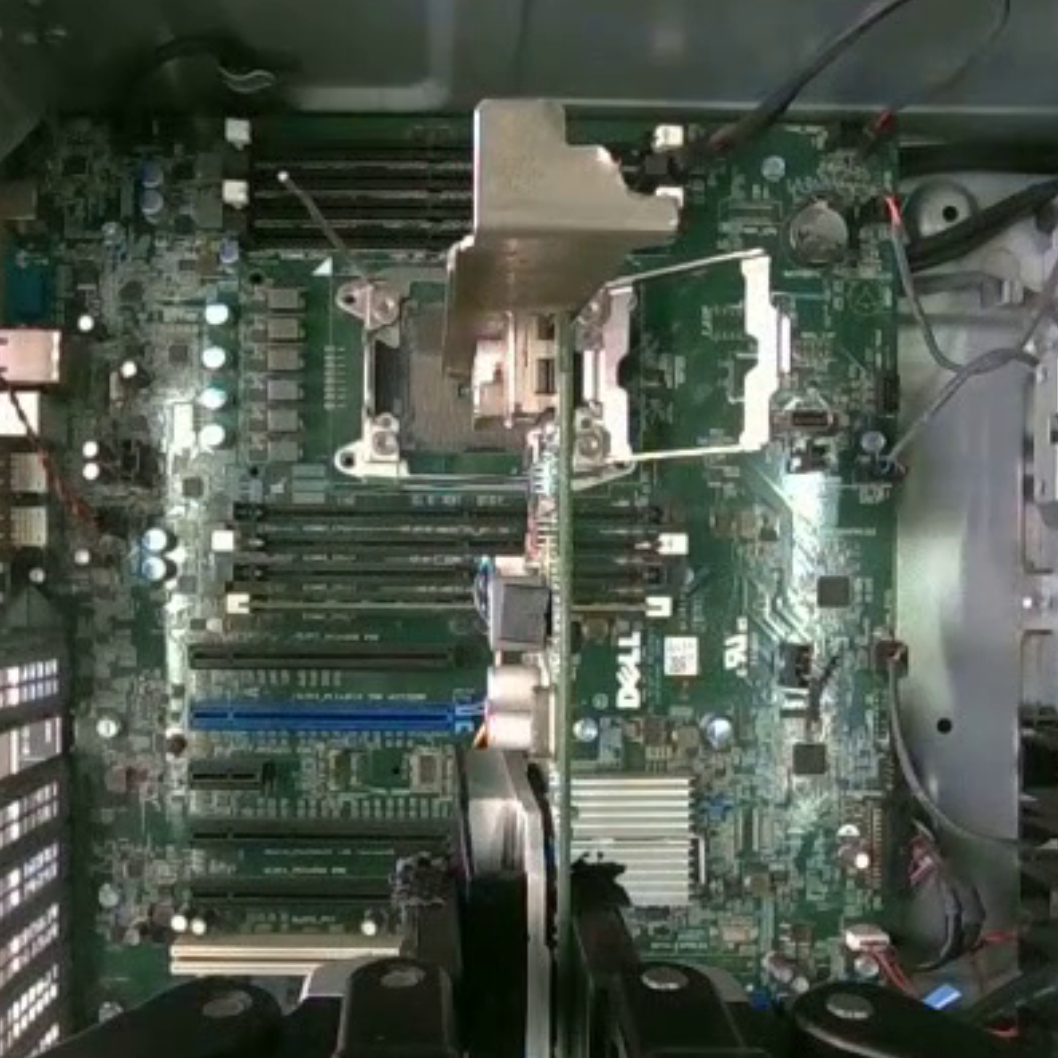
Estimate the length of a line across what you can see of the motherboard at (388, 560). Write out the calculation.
Actual span ≈ 29.6 cm
Edge pixels: (35, 570), (892, 548)
Apparent span = √((892 - 35)² + (570 - 548)²) = 857 px
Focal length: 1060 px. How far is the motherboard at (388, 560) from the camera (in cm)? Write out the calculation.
Depth = focal length · actual span / apparent span = 1060 · 29.6 / 857 = 36.6 cm
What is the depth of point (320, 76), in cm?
35.0
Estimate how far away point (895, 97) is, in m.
0.35
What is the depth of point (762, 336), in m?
0.32
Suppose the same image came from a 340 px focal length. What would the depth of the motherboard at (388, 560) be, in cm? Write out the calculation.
Depth = focal length · actual span / apparent span = 340 · 29.6 / 857 = 11.7 cm
